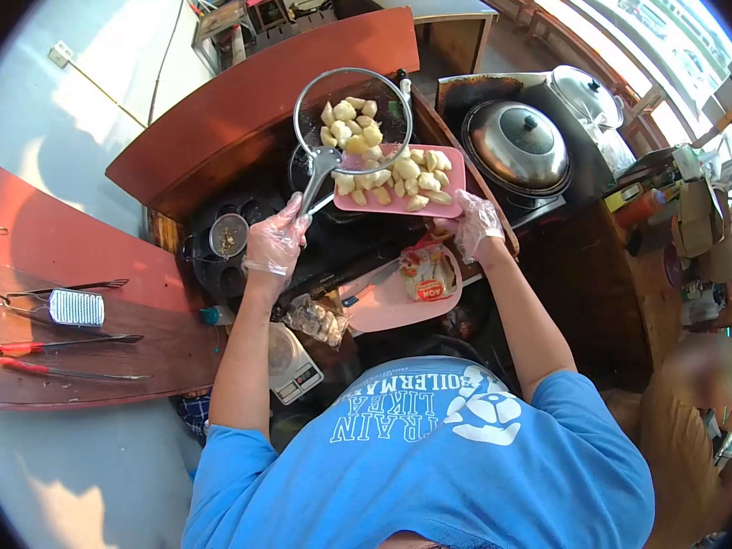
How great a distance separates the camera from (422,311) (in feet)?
2.484

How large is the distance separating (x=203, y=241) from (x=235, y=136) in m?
0.299

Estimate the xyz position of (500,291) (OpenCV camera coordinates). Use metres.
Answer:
(0.213, 0.026, 0.410)

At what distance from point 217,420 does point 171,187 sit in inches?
24.69

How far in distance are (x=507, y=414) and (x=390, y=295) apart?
0.536 metres

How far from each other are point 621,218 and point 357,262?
936 millimetres

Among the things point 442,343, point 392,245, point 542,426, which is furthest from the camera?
point 392,245

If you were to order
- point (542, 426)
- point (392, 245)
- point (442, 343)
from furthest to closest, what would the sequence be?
point (392, 245)
point (442, 343)
point (542, 426)

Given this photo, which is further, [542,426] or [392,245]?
[392,245]

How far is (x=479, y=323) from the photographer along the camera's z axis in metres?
0.946

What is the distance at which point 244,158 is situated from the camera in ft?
2.216

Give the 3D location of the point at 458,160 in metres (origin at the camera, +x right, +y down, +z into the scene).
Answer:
(0.171, -0.215, 0.476)

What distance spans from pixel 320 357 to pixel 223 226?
1.462ft

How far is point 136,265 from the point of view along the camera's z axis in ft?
1.646

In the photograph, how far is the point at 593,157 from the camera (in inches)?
22.81

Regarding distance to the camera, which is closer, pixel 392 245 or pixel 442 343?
pixel 442 343

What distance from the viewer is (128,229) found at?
59.5cm

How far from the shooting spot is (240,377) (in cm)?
35.2

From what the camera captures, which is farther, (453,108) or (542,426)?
(453,108)

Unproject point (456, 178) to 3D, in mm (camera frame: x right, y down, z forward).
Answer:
(164, -176, 474)

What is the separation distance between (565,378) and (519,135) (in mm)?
573

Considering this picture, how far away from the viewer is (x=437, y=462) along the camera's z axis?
0.206 metres

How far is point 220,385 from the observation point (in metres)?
0.346
